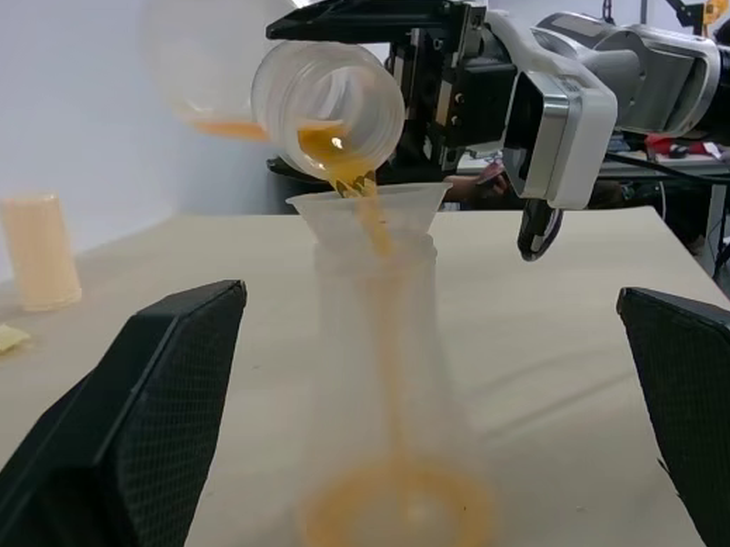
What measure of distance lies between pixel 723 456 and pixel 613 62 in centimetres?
25.1

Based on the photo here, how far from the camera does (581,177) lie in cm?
19.3

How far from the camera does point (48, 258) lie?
531 mm

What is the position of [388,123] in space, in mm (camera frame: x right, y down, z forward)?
(8, -52, 190)

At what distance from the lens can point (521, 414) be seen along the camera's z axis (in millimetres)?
302

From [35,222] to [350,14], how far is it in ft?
1.430

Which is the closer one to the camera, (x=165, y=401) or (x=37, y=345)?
(x=165, y=401)

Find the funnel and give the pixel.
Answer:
(369, 204)

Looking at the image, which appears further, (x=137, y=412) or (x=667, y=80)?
(x=667, y=80)

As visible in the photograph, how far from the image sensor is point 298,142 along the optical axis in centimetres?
19.6

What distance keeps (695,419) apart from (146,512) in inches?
2.84

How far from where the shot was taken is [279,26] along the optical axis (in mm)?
192

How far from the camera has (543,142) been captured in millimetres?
184

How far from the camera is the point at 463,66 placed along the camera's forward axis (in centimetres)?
19.7

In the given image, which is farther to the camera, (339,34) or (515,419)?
(515,419)

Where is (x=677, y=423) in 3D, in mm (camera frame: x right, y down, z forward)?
(47, 23, 79)

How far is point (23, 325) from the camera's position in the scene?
1.680ft

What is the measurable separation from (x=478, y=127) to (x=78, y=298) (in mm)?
495
